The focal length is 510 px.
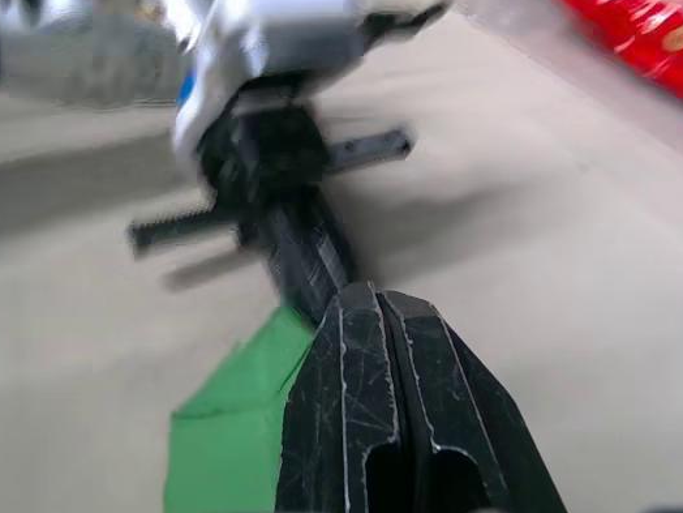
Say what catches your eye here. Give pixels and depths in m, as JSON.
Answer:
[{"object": "paper", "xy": [232, 447], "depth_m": 0.154}]

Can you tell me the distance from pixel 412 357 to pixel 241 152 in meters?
0.125

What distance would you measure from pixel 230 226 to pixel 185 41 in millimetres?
74

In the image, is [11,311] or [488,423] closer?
[488,423]

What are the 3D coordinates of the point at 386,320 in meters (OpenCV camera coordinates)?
(0.007, 0.010, 0.079)

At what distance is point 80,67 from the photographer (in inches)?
7.80

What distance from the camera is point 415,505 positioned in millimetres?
62

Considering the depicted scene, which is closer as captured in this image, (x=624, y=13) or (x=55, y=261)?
(x=55, y=261)

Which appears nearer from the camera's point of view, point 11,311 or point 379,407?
point 379,407

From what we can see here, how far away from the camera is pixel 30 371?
17.1 centimetres

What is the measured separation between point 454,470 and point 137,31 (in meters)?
0.199

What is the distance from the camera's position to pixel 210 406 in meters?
0.163

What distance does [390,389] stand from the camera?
66mm

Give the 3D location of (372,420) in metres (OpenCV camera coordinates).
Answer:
(0.004, 0.020, 0.062)

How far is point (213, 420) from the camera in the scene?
0.160 m

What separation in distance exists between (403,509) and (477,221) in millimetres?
169

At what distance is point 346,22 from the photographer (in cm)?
14.4

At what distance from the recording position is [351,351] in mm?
71
